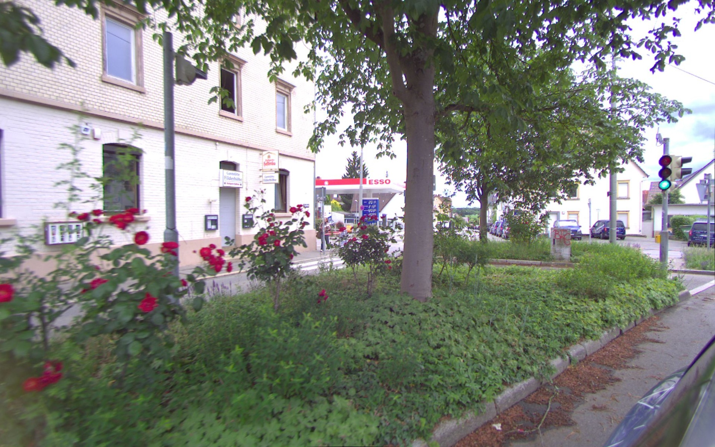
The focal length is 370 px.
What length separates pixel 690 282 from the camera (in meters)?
8.61

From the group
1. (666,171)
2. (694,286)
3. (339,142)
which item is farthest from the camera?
(666,171)

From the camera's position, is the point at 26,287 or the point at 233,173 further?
the point at 233,173

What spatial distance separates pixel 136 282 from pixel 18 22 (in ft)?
29.2

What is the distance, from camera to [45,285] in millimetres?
8382

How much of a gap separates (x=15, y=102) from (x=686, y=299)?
1412cm

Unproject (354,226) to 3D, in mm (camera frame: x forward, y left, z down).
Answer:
(5793, -26, 105)

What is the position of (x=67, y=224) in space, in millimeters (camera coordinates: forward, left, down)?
(8774, 6767, 125)

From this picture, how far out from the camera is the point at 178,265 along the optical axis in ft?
14.3

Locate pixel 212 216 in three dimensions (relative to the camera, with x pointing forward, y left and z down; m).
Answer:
(12.77, 4.86, -0.08)

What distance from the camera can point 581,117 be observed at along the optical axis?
20.6 feet

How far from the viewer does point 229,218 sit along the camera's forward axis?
1388 cm

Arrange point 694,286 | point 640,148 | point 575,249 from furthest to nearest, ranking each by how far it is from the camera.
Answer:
point 575,249
point 640,148
point 694,286

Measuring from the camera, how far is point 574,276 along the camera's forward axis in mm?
6760

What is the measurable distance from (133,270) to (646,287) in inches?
461

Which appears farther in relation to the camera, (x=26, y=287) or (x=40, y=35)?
(x=26, y=287)

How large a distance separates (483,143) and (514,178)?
641 cm

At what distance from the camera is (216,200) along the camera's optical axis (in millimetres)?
13030

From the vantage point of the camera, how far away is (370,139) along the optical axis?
7.70 metres

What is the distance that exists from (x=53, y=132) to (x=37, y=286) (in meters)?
3.41

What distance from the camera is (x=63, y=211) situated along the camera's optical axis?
349 inches

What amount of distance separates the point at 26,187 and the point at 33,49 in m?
8.89

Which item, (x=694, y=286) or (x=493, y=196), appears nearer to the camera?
(x=694, y=286)
